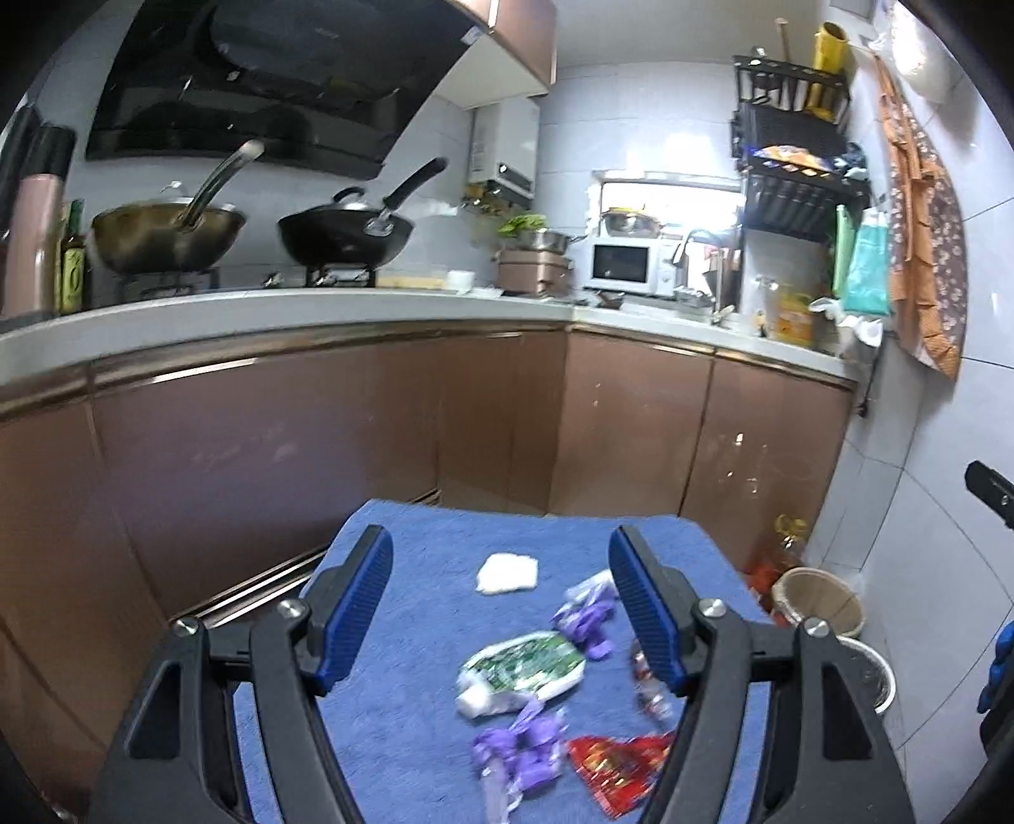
how big is the white tissue @ (507,573) lengthwise
=> It comes to about 0.077 m.
Guess how far the white tissue @ (507,573) is from the lens.
=> Roughly 0.457 m from the viewpoint.
